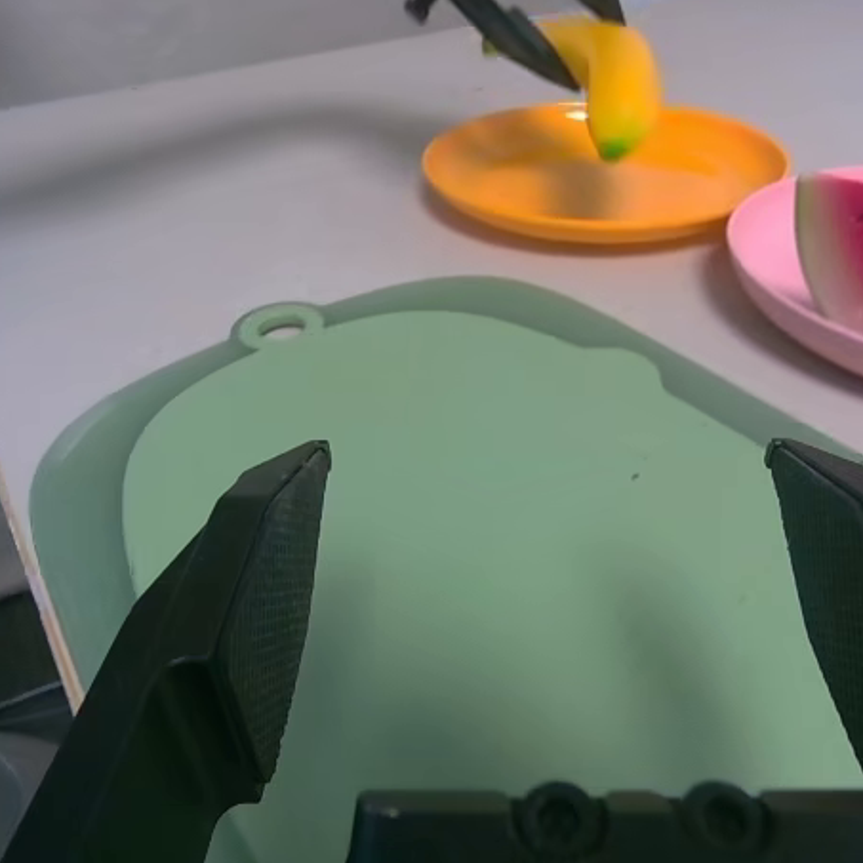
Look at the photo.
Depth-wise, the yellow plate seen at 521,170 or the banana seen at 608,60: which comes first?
The banana
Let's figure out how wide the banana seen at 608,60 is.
3.8 cm
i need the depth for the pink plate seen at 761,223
35.2 cm
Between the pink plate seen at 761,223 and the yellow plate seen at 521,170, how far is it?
16.2 cm
